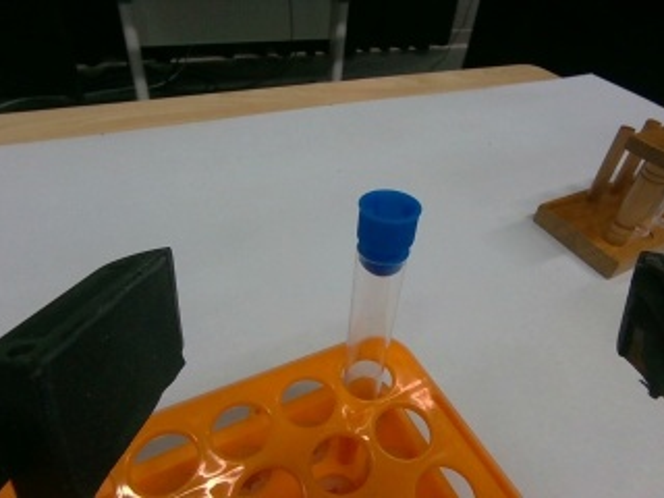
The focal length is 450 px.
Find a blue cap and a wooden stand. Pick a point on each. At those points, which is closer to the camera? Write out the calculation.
Blue cap: pixel (389, 206), depth ~ 12.0 cm
Wooden stand: pixel (600, 218), depth ~ 31.4 cm
Compare the depths: 12.0 < 31.4
Closer to the camera: blue cap
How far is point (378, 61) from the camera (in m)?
2.372
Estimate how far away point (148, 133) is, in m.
0.358
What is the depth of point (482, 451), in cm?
14.1
